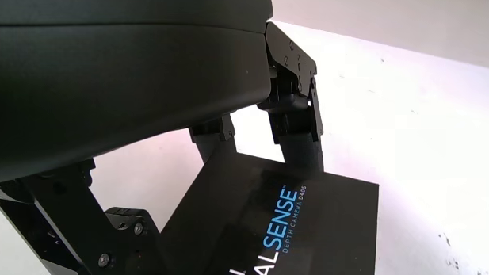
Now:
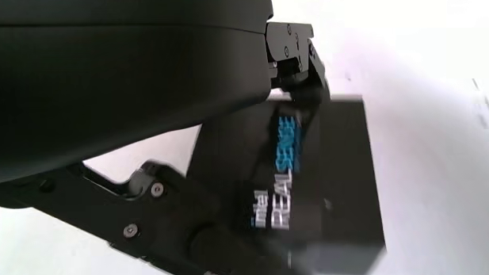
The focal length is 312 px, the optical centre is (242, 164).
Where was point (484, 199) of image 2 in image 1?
out of view
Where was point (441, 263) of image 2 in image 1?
out of view
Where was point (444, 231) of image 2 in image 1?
out of view
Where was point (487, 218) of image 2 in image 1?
out of view
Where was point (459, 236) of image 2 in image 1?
out of view
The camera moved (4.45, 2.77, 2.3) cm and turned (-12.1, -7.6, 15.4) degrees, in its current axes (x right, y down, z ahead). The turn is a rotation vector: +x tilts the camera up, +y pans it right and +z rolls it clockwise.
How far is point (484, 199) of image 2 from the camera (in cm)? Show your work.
In image 1: out of view, so can't triangulate
Depth ≈ 20.5 cm
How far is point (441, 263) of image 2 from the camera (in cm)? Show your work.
In image 1: out of view, so can't triangulate
Depth ≈ 18.1 cm
